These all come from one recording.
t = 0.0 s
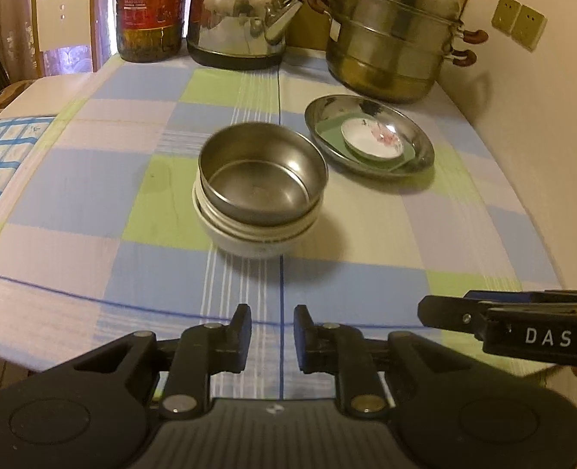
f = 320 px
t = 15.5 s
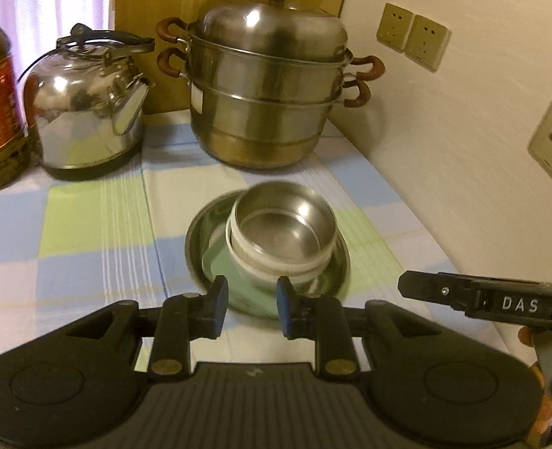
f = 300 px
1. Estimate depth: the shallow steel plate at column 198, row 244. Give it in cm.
36.9 cm
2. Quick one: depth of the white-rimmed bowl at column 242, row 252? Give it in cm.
30.2 cm
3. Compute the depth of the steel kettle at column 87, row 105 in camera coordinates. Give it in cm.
35.7 cm
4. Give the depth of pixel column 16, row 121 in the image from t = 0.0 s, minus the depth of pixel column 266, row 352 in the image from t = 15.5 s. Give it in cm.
49.4 cm
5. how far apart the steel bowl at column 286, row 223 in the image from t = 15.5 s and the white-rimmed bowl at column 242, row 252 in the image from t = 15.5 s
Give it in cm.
7.9 cm
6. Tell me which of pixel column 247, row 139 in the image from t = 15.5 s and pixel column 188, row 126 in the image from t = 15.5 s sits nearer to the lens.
Pixel column 247, row 139 in the image from t = 15.5 s
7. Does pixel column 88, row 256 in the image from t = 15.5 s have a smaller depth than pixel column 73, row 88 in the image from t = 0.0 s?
Yes
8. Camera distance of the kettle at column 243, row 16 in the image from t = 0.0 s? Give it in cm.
52.7 cm
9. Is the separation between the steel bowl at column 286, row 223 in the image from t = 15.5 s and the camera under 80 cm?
Yes
